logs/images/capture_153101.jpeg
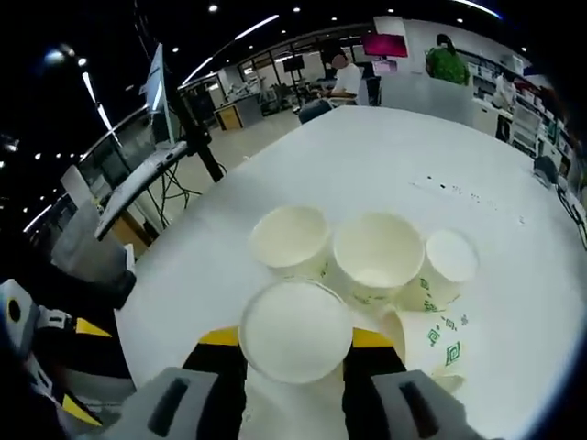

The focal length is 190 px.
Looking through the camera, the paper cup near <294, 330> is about three inches away.
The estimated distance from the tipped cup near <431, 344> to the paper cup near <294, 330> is four inches.
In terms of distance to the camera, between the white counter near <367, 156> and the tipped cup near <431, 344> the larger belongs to the white counter.
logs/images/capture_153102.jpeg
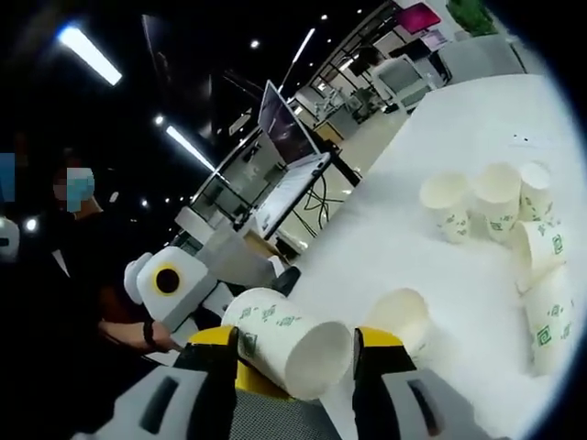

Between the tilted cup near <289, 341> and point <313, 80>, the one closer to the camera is the tilted cup near <289, 341>.
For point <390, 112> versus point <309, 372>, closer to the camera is point <309, 372>.
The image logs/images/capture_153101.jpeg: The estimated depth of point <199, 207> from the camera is seventeen inches.
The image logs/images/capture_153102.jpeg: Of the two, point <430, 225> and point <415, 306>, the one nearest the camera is point <415, 306>.
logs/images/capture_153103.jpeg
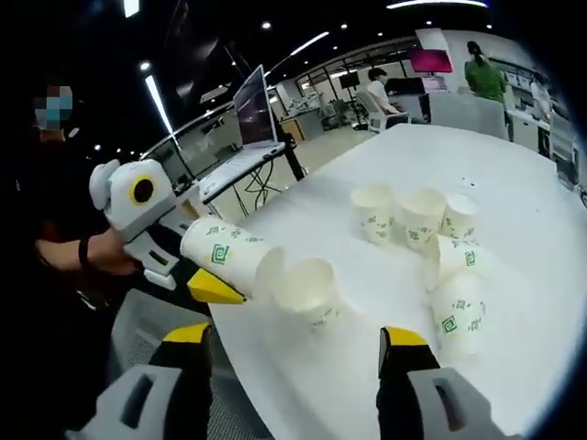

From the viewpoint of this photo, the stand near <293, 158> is twenty-six inches away.
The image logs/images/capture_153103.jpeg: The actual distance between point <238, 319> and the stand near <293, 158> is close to twenty-two inches.
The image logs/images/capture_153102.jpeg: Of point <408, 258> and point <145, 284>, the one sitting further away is point <408, 258>.
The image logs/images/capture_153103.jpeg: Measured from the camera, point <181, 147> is one hundred sixty-five inches away.
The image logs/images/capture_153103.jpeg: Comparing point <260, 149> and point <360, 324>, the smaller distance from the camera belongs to point <360, 324>.
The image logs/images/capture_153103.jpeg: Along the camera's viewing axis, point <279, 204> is twenty-two inches out.
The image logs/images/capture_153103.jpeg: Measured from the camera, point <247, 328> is eleven inches away.
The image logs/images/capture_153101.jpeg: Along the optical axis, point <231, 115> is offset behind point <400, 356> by one hundred forty-four inches.
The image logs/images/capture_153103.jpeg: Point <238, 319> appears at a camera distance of twelve inches.
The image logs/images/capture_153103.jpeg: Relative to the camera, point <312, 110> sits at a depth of one hundred sixty-four inches.
